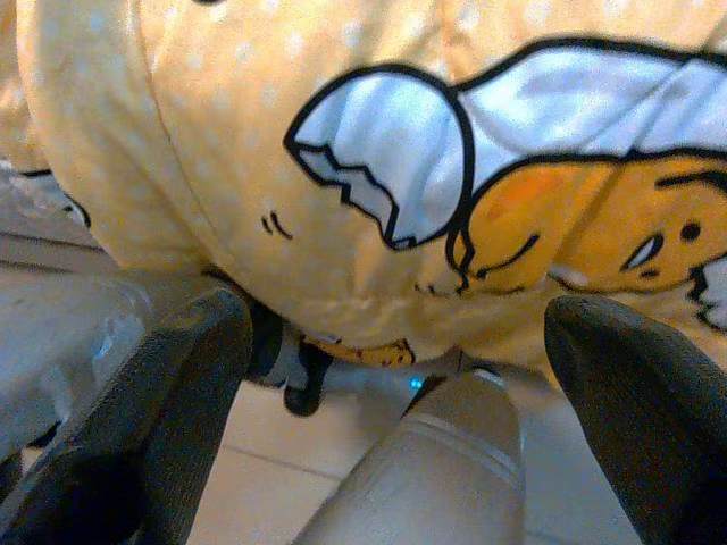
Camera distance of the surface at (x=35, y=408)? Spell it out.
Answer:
Nine inches
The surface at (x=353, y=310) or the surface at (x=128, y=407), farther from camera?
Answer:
The surface at (x=353, y=310)
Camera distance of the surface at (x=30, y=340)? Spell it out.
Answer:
Nine inches
